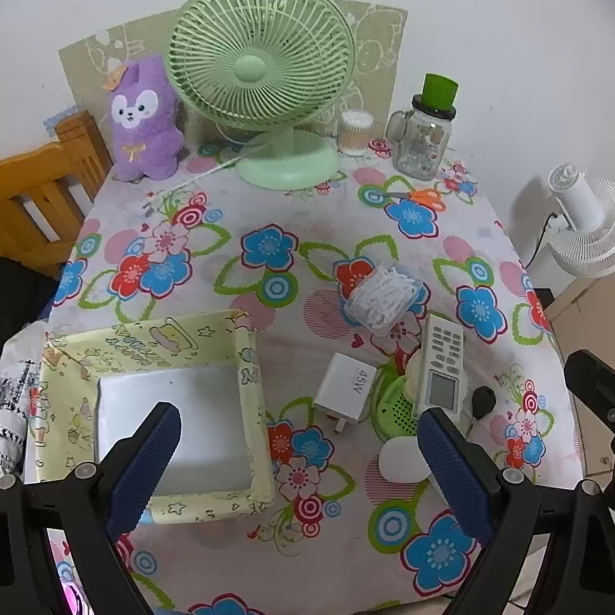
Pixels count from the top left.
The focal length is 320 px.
the white charger camera distance: 289 mm
the white charger physical width: 45 mm
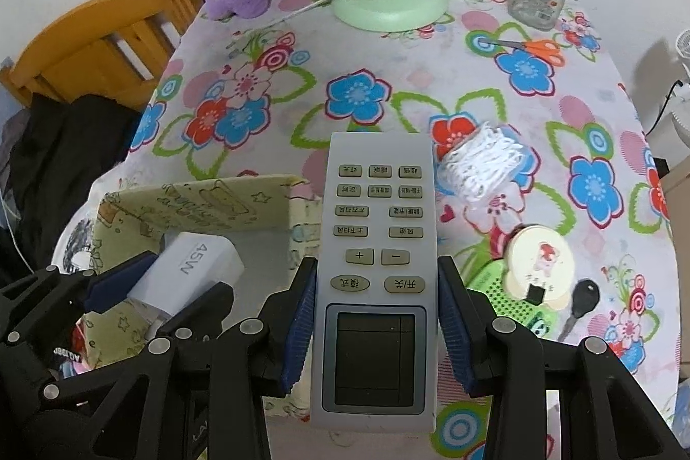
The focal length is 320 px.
the remote control camera distance: 102 mm
the remote control physical width: 42 mm
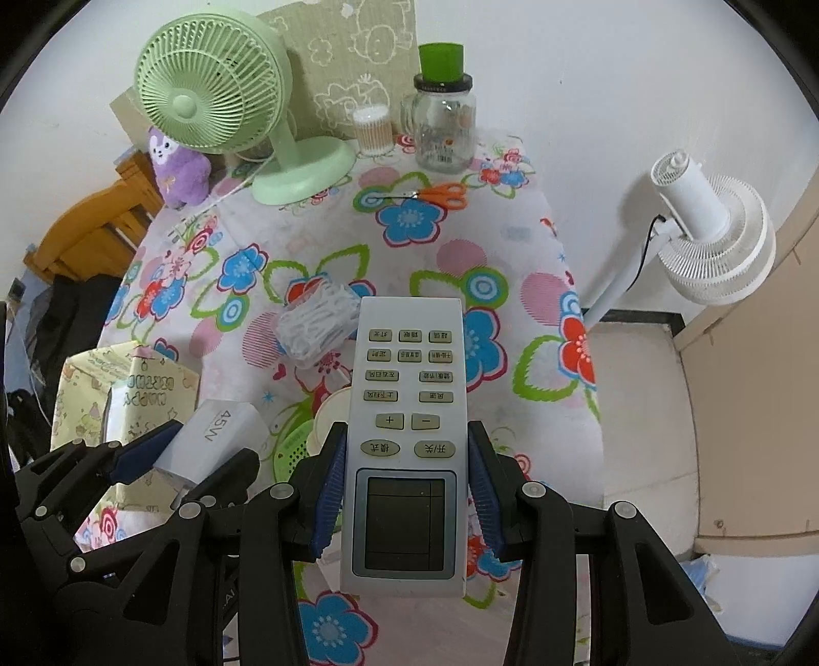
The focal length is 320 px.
the remote control camera distance: 101 mm
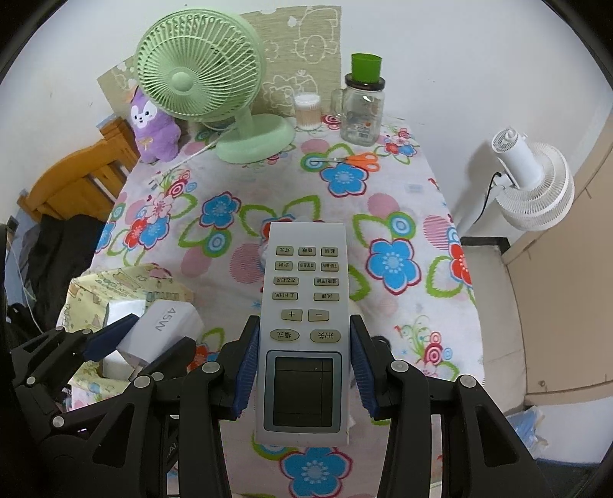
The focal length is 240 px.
the remote control camera distance: 102 mm
